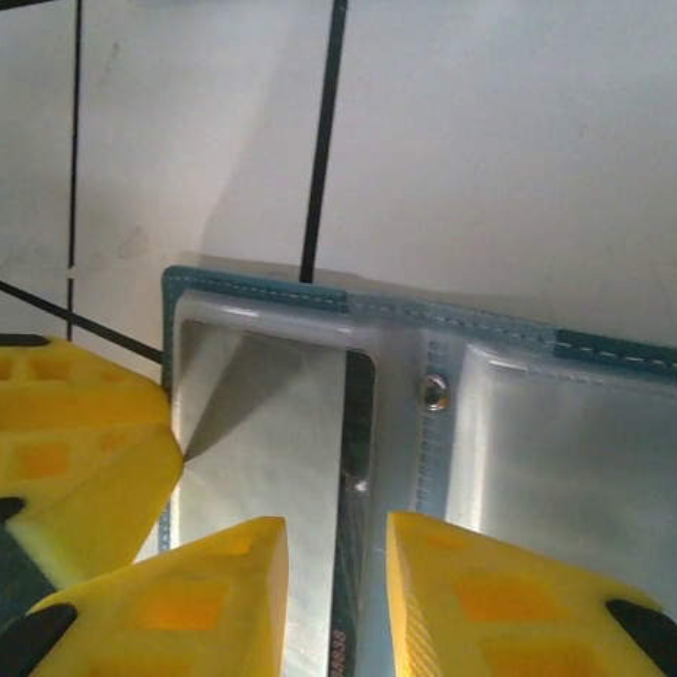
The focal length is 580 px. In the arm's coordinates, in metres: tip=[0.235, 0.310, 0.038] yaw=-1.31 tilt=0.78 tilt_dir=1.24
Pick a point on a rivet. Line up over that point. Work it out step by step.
Rivet: at (436, 393)
Going straight down, the gripper lands at: (395, 512)
Error right in the image ≈ 0.008 m
Error up in the image ≈ 0.023 m
Image right, in the arm's axes = (cos(yaw), sin(yaw)) = (cos(-1.31), sin(-1.31)) = (0.258, -0.966)
Image up, in the arm's axes = (-sin(yaw), cos(yaw)) = (0.966, 0.258)
Move = error right × image right + error up × image up = 0.008 × (0.258, -0.966) + 0.023 × (0.966, 0.258) = (0.024, -0.002) m
Goal = tip + move = (0.235, 0.310) + (0.024, -0.002) = (0.259, 0.308) m
Distance to move = √(0.024² + (-0.002)²) = 0.024 m
Lined up already (within 0.02 m)? 0.024 ≥ 0.02, so no
